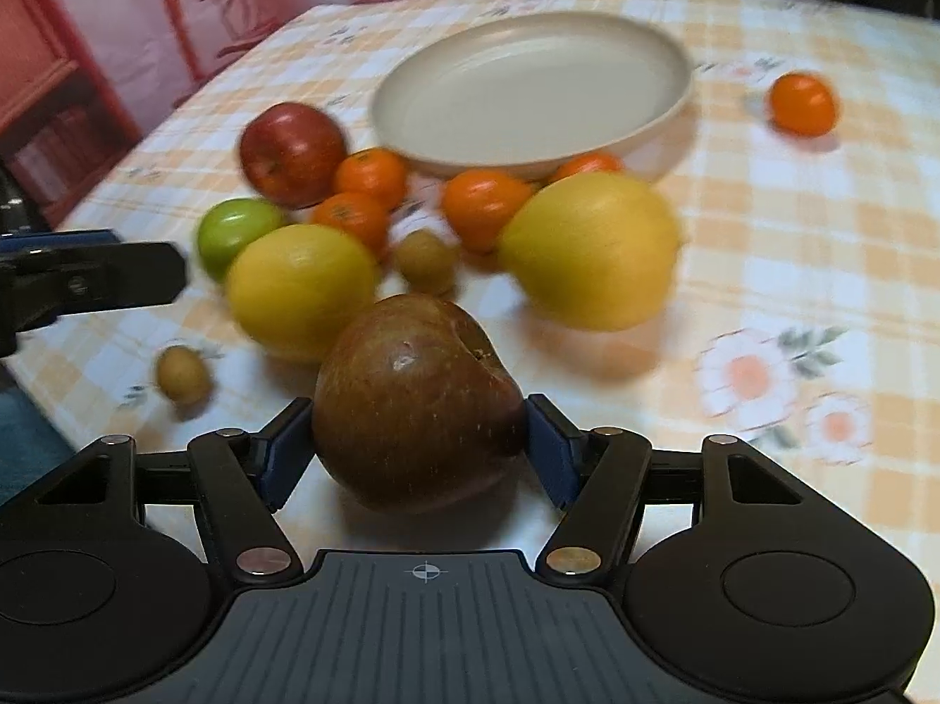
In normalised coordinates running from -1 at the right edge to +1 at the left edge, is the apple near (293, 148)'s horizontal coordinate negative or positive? Positive.
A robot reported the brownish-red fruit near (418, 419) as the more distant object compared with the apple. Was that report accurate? No.
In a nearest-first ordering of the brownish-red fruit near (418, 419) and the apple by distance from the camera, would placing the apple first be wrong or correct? Wrong.
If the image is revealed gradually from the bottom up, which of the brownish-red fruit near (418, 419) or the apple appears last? The apple.
